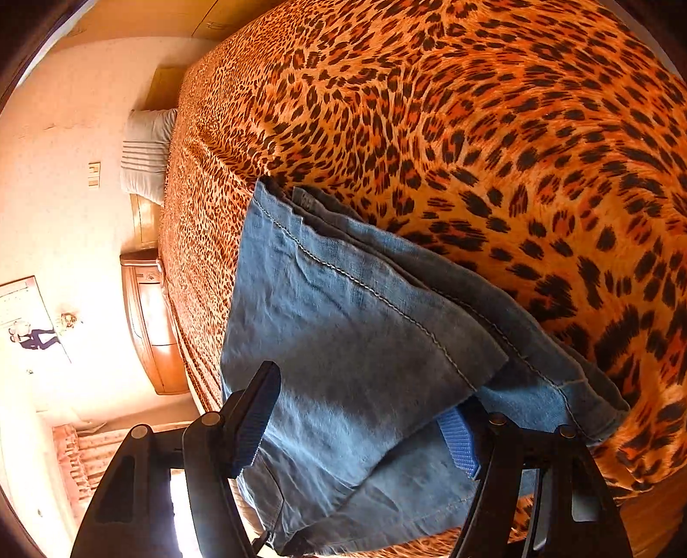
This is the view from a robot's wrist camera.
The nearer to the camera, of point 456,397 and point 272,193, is point 456,397.
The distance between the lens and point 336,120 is 16.5cm.
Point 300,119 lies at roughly 19.2cm from the camera.
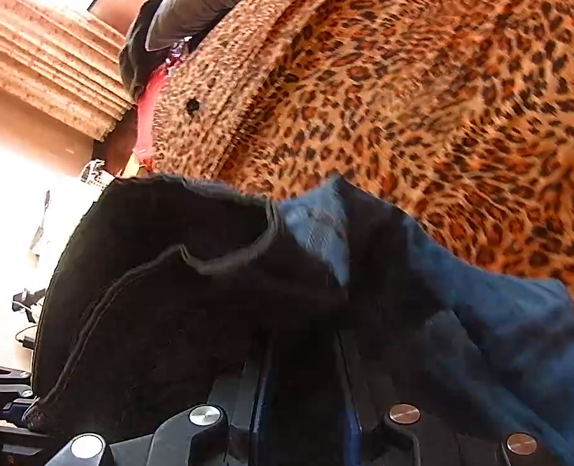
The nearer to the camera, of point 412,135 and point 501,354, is point 501,354.
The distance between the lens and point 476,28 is 26.7cm.
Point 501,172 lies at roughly 21.8cm from the camera.
